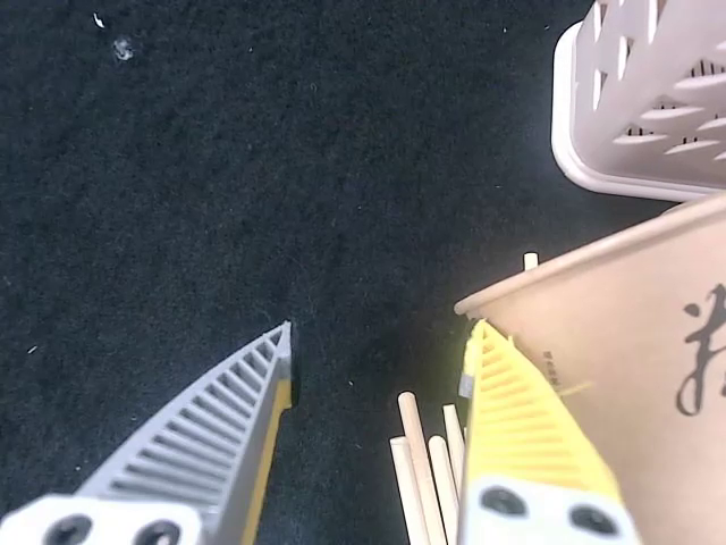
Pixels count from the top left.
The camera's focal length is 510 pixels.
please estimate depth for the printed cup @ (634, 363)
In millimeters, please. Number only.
111

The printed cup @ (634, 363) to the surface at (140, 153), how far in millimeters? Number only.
169

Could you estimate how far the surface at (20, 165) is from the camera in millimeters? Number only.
186

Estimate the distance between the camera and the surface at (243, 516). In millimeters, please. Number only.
85

